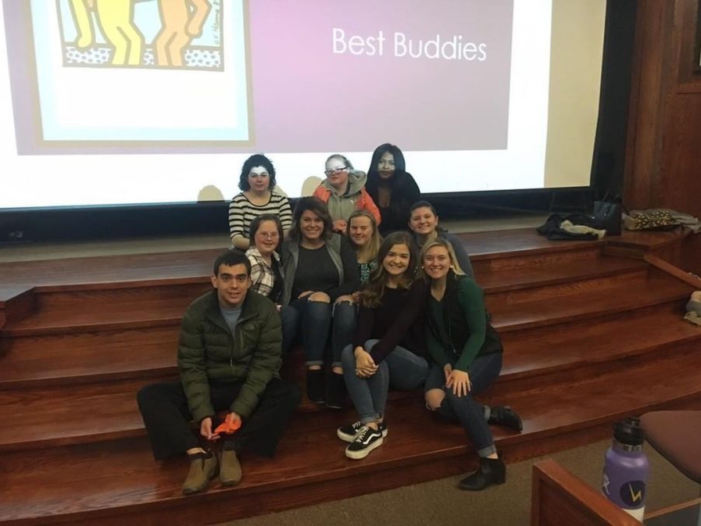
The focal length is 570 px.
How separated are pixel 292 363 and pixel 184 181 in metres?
1.56

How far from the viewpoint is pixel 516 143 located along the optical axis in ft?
14.0

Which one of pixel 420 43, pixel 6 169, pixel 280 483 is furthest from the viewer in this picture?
pixel 420 43

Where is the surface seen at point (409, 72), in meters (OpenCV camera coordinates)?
(0.41, -1.31, 3.88)

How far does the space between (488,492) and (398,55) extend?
285 cm

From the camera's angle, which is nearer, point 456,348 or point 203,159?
point 456,348

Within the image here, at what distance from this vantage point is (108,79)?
10.6 ft

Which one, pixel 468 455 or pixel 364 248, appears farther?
pixel 364 248

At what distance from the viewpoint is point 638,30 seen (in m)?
4.46

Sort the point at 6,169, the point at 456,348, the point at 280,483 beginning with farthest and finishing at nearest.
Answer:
the point at 6,169 → the point at 456,348 → the point at 280,483

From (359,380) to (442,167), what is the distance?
228 centimetres

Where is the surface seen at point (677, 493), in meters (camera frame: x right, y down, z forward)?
(1.22, 0.86, 2.12)

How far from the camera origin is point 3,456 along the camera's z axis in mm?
2060

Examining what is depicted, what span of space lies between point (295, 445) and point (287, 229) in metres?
1.11

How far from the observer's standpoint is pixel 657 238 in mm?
3828

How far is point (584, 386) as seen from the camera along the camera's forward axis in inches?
107

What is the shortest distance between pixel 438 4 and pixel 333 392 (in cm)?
285

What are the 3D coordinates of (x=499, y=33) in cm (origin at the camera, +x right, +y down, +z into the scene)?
(107, -165, 407)

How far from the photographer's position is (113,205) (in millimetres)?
3409

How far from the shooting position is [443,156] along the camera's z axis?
4.07 m

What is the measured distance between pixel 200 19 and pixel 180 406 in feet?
7.70

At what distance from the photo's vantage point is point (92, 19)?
3136 millimetres

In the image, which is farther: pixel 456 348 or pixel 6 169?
pixel 6 169
